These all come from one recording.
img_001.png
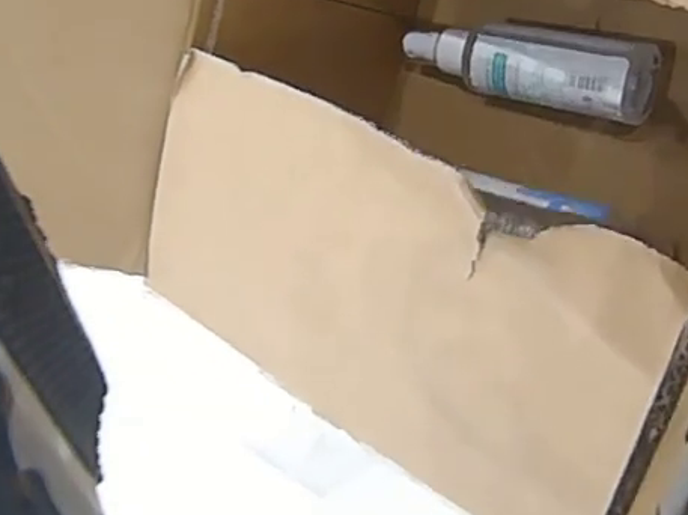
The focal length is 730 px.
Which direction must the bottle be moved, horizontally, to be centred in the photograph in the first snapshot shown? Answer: left
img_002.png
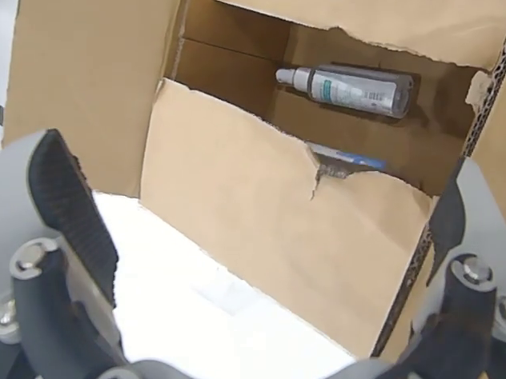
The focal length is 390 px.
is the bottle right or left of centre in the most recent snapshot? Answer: right
